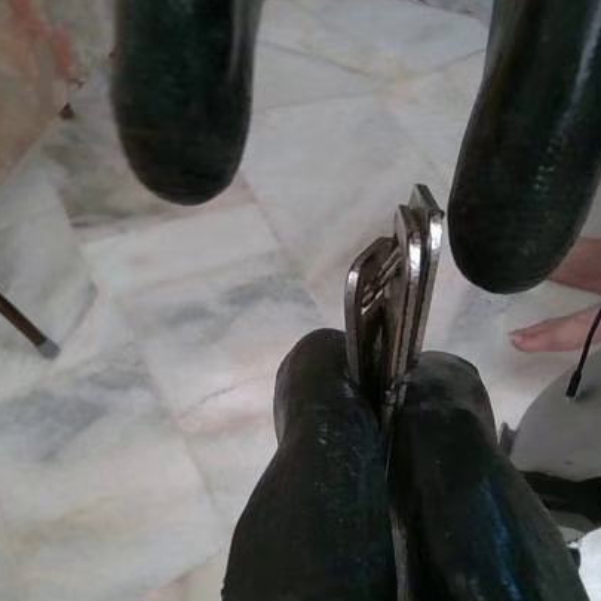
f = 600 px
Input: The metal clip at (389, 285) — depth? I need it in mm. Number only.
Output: 80
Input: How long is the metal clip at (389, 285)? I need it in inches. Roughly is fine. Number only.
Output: 1
